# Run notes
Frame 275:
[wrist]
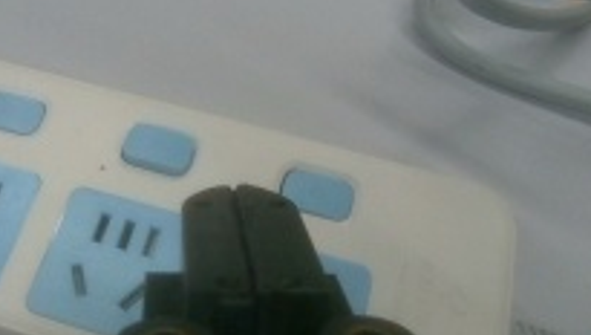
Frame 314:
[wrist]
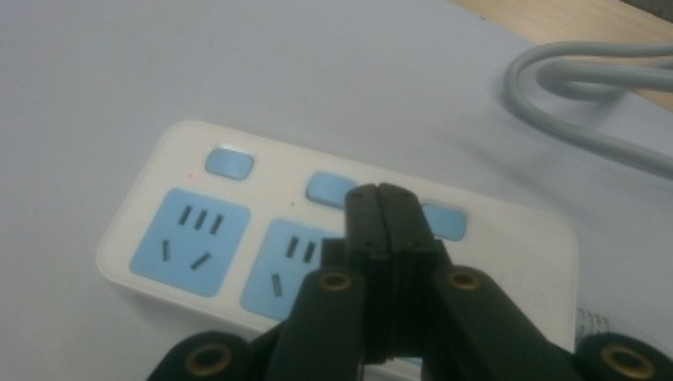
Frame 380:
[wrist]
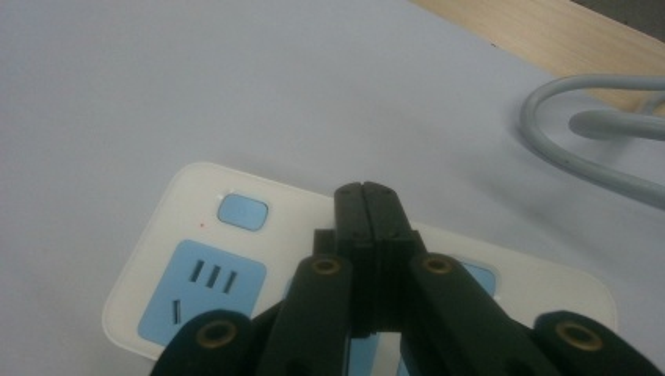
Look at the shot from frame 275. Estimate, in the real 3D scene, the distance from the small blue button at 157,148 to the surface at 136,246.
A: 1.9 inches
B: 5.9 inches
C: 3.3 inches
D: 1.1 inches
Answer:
D
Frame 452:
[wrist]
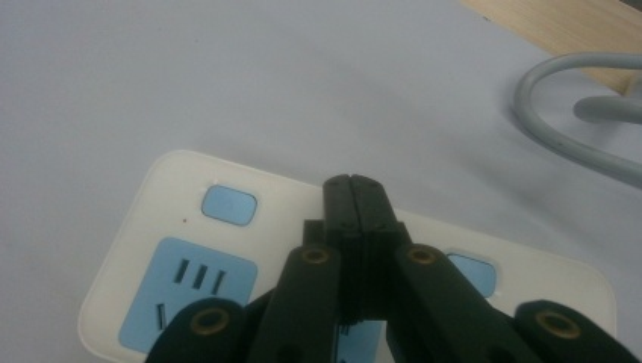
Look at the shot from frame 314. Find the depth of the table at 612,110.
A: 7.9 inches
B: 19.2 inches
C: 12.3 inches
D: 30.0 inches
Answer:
A
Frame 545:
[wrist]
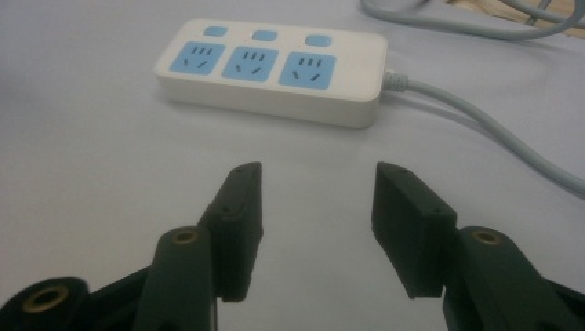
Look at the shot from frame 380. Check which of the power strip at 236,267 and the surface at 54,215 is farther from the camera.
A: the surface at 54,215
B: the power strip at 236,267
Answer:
A
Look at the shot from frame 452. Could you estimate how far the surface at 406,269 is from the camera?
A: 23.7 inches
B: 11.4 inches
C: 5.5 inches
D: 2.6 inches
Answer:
D
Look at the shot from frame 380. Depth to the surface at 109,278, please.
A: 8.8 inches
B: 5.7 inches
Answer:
B
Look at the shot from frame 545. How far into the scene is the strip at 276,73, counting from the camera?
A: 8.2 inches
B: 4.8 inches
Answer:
A
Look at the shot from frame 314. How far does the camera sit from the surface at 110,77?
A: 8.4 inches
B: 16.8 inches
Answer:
A
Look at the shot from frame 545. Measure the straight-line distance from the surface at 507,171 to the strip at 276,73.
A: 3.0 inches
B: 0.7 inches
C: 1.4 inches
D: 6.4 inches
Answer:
D
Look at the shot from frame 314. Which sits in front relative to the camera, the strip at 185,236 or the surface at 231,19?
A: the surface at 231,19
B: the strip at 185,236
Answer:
B
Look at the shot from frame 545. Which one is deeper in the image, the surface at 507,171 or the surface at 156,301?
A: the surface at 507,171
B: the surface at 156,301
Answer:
A
